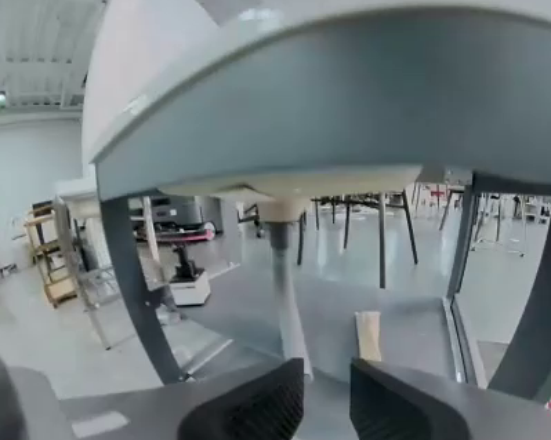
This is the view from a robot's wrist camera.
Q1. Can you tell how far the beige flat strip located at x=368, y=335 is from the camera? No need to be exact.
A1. That's 0.28 metres.

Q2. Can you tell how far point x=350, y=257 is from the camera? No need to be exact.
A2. That's 1.06 metres.

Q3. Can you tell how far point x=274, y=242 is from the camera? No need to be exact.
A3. That's 0.38 metres.

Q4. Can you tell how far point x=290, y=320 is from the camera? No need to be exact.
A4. That's 0.30 metres.

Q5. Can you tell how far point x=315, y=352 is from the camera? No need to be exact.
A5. That's 0.27 metres.

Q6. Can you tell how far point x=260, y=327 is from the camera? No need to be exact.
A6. That's 0.36 metres.

